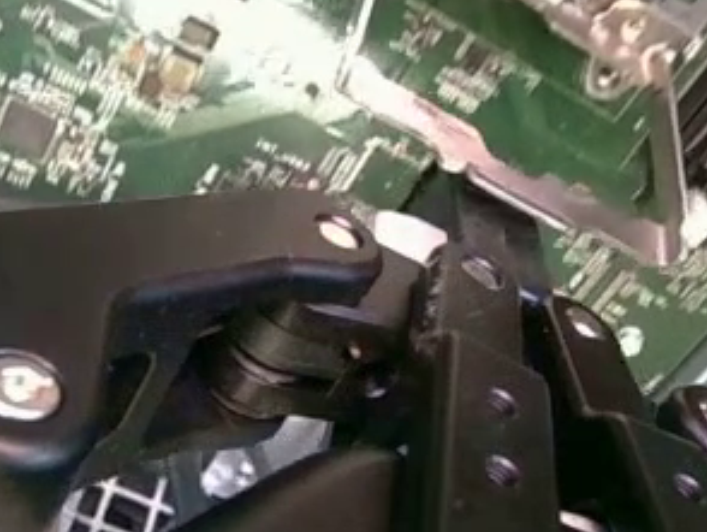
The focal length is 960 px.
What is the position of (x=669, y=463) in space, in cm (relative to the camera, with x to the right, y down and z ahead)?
(3.2, 2.0, 9.6)

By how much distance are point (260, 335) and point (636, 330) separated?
0.145 meters

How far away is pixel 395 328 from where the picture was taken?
0.119m

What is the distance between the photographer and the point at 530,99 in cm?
19.9

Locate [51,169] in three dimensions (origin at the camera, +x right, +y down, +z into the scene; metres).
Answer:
(-0.066, -0.021, 0.214)

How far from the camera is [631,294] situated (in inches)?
8.85

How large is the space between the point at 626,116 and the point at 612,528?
0.127 m

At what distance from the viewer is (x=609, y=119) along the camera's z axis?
201 millimetres

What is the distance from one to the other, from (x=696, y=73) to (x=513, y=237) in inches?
3.01

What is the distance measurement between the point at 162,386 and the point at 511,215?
0.069 metres

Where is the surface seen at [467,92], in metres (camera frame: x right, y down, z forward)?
(0.024, -0.036, 0.199)

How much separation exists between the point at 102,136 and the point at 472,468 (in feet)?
0.494

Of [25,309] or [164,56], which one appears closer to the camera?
[25,309]

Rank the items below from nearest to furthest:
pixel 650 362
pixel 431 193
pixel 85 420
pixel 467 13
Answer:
pixel 85 420 → pixel 431 193 → pixel 467 13 → pixel 650 362

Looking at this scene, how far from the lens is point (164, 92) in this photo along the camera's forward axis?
20.3 cm

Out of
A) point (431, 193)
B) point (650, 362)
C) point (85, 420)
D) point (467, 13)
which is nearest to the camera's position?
point (85, 420)

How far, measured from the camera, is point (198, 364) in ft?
0.362

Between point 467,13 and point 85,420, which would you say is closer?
point 85,420

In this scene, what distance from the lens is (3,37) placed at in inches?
7.78

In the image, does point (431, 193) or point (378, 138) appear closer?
point (431, 193)

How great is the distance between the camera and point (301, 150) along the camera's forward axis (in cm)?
20.8

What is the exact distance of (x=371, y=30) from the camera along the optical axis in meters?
0.193
